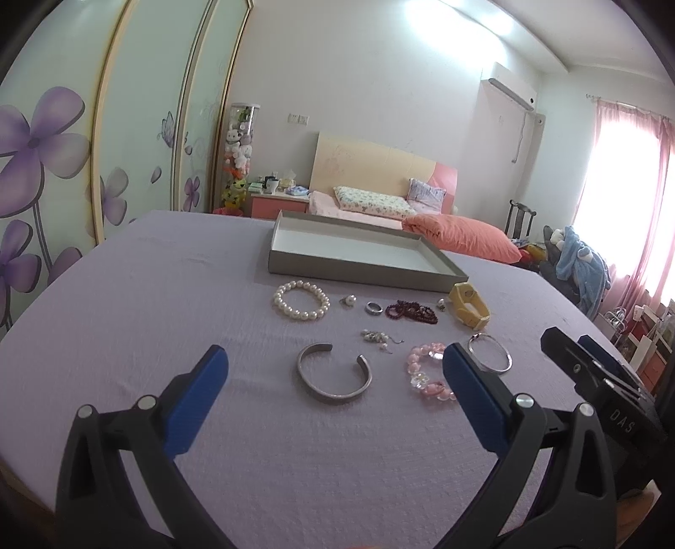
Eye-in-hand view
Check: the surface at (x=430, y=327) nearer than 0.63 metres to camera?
Yep.
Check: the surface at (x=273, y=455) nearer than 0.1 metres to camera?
Nope.
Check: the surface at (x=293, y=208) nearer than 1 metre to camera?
Nope.
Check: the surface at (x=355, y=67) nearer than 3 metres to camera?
Yep.
